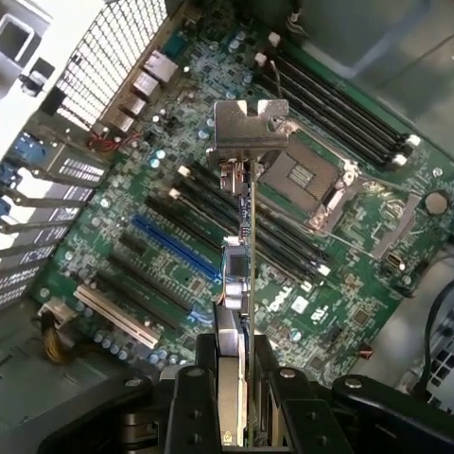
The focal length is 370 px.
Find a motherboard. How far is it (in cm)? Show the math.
Location: (380, 200)
Edge pixels: (117, 144), (387, 319)
Size in pixels = √((387 - 117)² + (319 - 144)²) = 322 px
Actual size ≈ 28.9 cm
Distance from the camera = focal length × actual size / size in pixels = 370 × 28.9 / 322 = 33.2 cm
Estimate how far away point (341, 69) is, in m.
0.32
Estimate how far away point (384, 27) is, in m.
0.24
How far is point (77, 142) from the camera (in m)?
0.27
